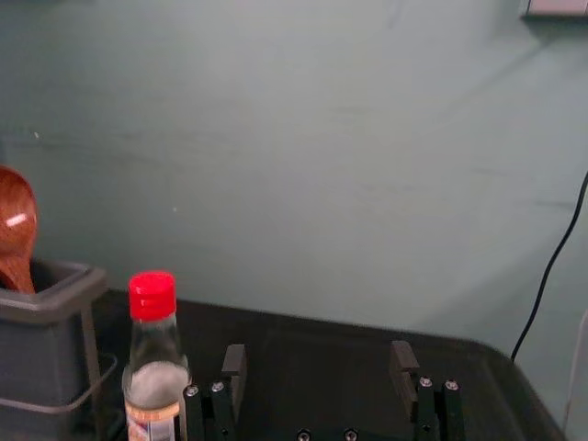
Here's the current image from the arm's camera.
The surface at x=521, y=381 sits 0.435 meters from the camera.
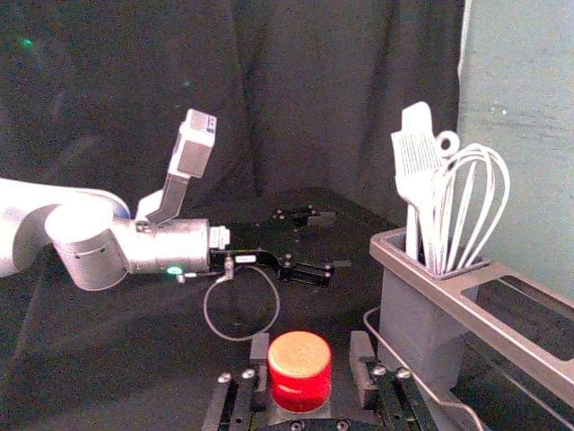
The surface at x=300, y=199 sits 0.830 meters from the camera.
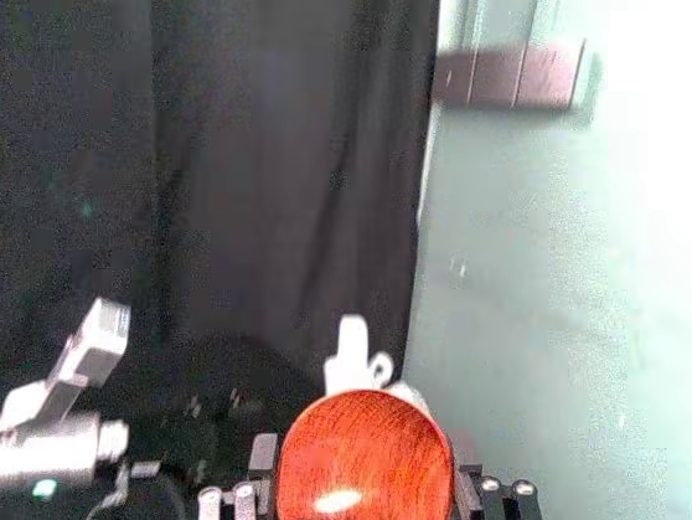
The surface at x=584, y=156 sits 0.755 meters from the camera.
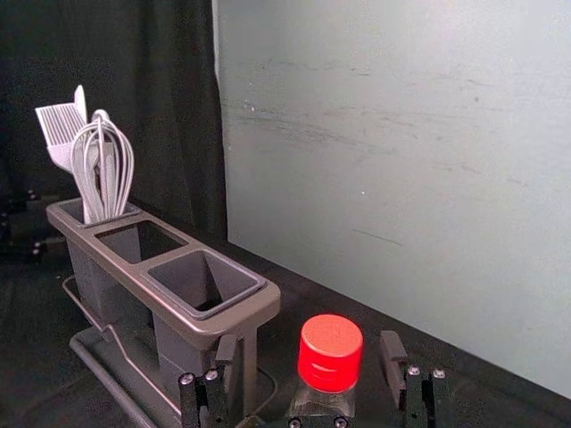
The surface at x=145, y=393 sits 0.316 meters from the camera.
